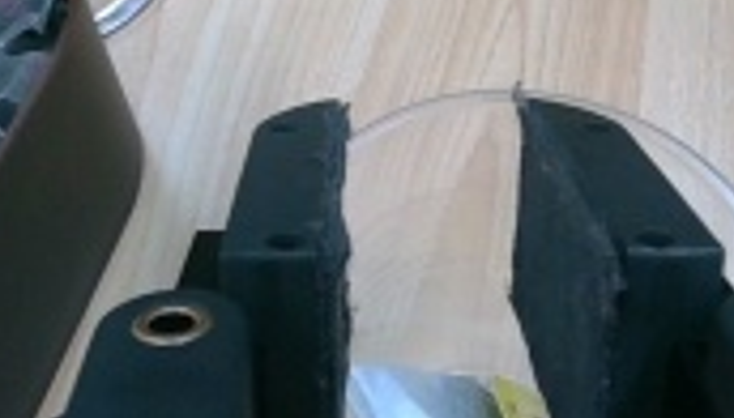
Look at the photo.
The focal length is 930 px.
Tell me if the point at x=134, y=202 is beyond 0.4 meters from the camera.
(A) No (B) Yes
(A) No
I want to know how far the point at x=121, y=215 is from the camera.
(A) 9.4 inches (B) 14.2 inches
(A) 9.4 inches
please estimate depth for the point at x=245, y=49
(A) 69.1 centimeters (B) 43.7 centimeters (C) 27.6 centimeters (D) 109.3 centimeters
(C) 27.6 centimeters
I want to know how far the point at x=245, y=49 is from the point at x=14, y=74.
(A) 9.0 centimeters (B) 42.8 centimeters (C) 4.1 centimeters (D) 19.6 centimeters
(A) 9.0 centimeters
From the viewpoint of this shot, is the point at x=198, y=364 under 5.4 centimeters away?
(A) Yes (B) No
(B) No
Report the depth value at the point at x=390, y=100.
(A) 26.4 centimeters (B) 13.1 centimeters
(A) 26.4 centimeters
